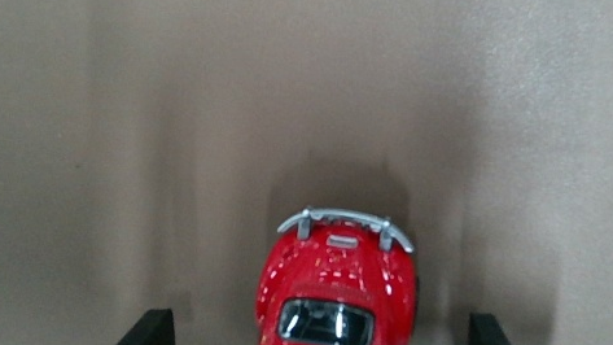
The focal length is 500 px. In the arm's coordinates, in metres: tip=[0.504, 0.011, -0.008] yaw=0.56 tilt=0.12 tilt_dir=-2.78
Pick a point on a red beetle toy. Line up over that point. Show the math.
Red beetle toy: pixel (329, 339)
Going straight down, the gripper lands at: (326, 326)
Error right in the image ≈ 0.009 m
Error up in the image ≈ 0.016 m (measured in the arm's xy plane; from this camera angle, the point appears below the landing spot)
Image right, in the arm's axes = (cos(yaw), sin(yaw)) = (cos(0.56), sin(0.56)) = (0.847, 0.531)
Image up, in the arm's axes = (-sin(yaw), cos(yaw)) = (-0.531, 0.847)
Move = error right × image right + error up × image up = 0.009 × (0.847, 0.531) + 0.016 × (-0.531, 0.847) = (-0.001, 0.018) m
New position = tip + move = (0.504, 0.011) + (-0.001, 0.018) = (0.503, 0.029) m
Length of the move = √((-0.001)² + 0.018²) = 0.018 m
Lined up to begin with (within 0.02 m)? 0.018 < 0.02, so yes
